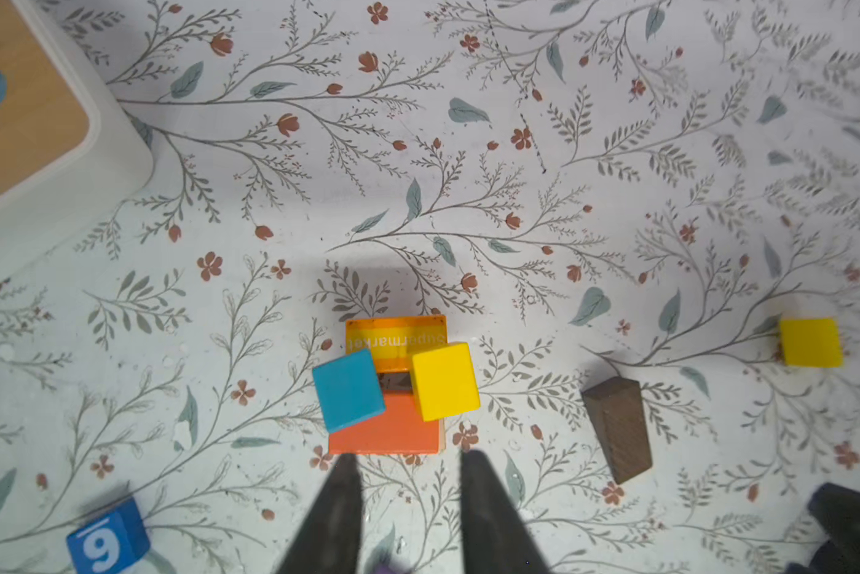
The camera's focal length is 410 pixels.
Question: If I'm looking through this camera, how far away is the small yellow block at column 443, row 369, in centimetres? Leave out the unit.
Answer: 20.4

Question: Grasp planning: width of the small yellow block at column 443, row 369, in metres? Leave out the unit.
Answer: 0.031

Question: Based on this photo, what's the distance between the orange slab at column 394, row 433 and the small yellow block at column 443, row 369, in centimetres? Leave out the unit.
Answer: 5.0

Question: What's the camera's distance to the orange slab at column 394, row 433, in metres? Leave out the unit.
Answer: 0.224

